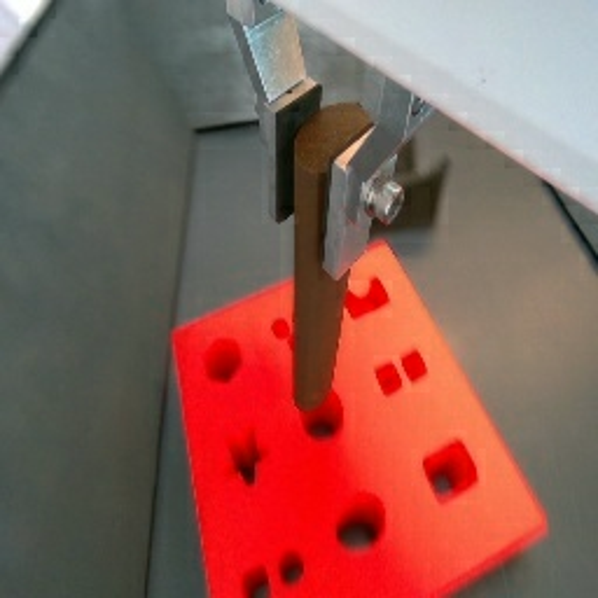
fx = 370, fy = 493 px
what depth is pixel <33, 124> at Roughly 37.1 cm.
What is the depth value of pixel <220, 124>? Looks like 60.0 cm.
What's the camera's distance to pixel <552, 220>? The depth is 45.7 cm.
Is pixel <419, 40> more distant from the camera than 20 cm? No
